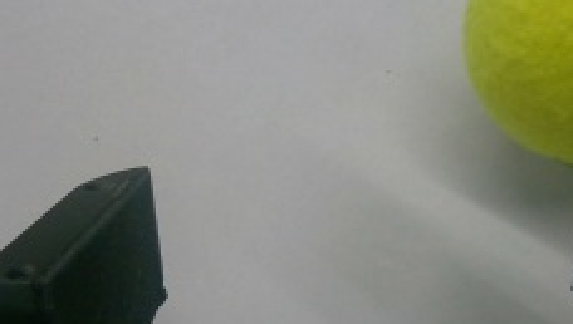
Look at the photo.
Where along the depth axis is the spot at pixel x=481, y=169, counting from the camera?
Approximately 152 millimeters.
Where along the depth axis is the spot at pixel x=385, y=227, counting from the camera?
Approximately 153 millimeters.
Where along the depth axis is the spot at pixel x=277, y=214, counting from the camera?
Approximately 168 millimeters.
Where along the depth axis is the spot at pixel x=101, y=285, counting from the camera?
Approximately 78 millimeters.
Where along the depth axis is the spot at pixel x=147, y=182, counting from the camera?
Approximately 95 millimeters.
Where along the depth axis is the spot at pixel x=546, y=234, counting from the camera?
Approximately 135 millimeters.
